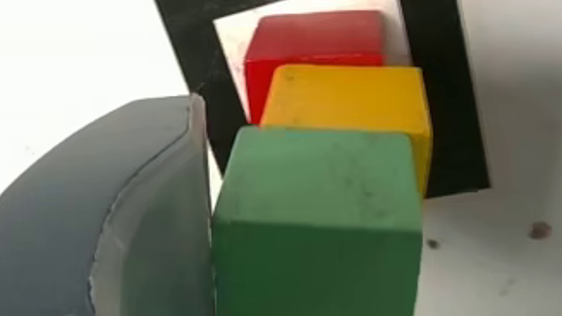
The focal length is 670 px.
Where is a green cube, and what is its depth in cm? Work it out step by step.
Pixel: (315, 246)
Edges: (213, 240), (420, 258)
Span in the image = sqrt((420 - 213)**2 + (258 - 240)**2) = 208 px
Physical span ~ 3.6 cm
Distance from the camera = focal length * physical span / span in the image = 670 * 3.6 / 208 = 11.6 cm
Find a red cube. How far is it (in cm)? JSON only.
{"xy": [342, 36], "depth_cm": 20.4}
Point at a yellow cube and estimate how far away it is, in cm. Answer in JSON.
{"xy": [334, 97], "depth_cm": 17.5}
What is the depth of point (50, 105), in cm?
26.8
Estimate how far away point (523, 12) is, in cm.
21.2
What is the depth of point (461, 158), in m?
0.242
